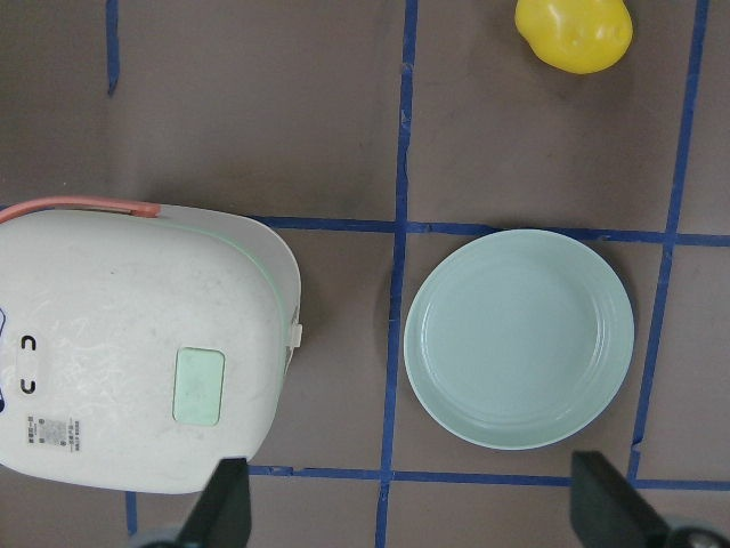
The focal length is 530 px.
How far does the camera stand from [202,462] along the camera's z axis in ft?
1.030

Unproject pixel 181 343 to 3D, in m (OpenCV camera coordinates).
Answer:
(-0.102, 0.038, 0.293)

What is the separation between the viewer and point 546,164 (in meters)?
0.462

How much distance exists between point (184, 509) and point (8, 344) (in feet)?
0.991

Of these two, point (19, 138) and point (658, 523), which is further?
point (19, 138)

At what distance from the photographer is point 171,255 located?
28.9 centimetres

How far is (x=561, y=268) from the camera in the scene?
0.467 m

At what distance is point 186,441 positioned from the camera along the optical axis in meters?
0.309

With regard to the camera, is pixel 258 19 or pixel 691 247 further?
pixel 691 247

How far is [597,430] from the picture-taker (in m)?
0.508

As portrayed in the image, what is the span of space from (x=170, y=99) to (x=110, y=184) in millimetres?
91

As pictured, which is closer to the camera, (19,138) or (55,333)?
(55,333)

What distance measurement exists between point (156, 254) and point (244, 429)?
0.114 m

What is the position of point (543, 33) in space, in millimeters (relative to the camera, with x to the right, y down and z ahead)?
(137, -187, 412)

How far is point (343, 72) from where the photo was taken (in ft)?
1.469

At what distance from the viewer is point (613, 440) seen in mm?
510

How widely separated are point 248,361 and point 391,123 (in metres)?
0.252

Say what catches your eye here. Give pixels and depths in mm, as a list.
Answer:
- button [197,385]: 299 mm
